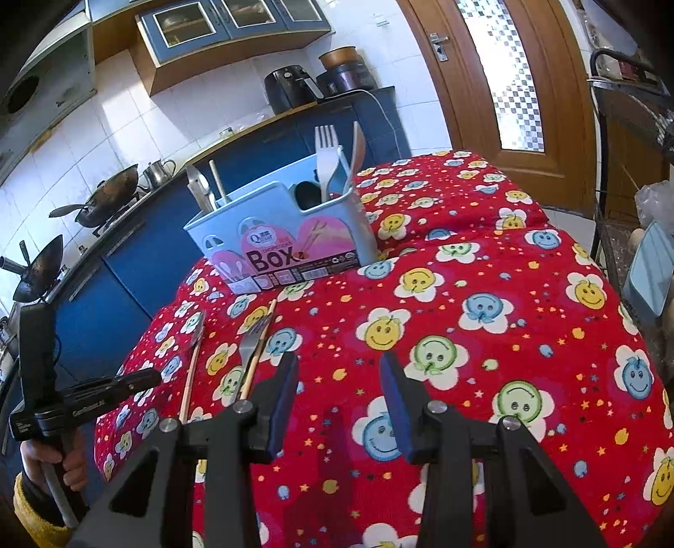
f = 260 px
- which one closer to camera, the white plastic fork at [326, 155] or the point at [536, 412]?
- the point at [536, 412]
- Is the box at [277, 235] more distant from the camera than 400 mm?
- nope
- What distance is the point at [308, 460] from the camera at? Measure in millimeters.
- about 126 mm
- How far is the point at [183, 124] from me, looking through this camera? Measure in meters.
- about 0.919 m
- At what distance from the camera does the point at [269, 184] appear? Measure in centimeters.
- about 20.1 cm
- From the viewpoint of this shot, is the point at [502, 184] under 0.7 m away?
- yep
